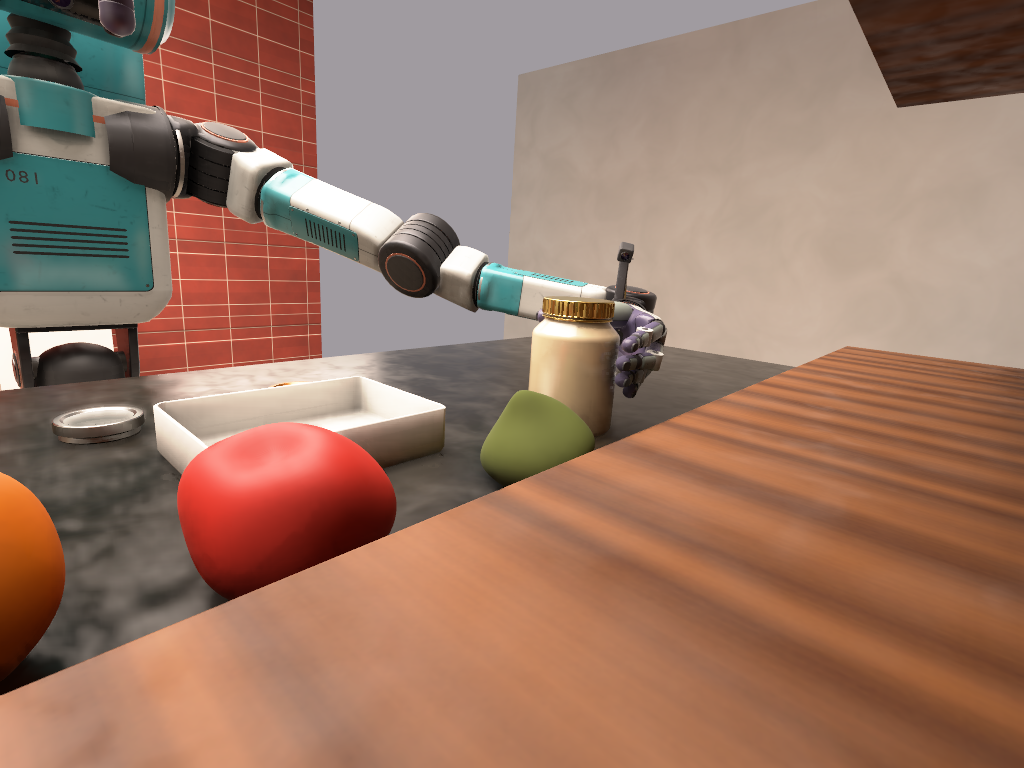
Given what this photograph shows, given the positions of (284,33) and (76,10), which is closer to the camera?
(76,10)

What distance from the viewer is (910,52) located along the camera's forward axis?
0.49 meters

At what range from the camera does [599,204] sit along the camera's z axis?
13.532ft

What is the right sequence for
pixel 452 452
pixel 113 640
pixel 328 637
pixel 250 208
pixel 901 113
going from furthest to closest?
pixel 901 113, pixel 250 208, pixel 452 452, pixel 113 640, pixel 328 637

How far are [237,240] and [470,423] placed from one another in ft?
9.93

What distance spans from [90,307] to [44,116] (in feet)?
0.75

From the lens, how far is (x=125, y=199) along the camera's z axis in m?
0.68

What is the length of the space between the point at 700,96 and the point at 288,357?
10.720 feet

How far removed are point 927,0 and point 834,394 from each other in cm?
31.7

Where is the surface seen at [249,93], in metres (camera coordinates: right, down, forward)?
(-1.464, -1.620, 2.870)

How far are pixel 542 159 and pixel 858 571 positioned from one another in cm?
472.0

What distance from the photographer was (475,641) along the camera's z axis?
0.12 m

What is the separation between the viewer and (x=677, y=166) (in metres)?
3.67

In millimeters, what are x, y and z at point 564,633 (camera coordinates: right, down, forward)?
(13, 60, 124)

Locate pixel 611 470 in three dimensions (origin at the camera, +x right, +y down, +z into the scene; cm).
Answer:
(4.4, 3.8, 22.6)

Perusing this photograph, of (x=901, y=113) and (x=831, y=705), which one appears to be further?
(x=901, y=113)

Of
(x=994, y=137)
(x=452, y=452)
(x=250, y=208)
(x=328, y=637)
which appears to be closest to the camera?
(x=328, y=637)

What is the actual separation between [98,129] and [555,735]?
0.86 m

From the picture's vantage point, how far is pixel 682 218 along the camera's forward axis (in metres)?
3.69

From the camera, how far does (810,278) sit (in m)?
3.21

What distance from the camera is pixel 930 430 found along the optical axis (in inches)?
12.60

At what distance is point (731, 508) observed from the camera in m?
0.20

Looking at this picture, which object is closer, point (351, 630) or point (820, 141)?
point (351, 630)
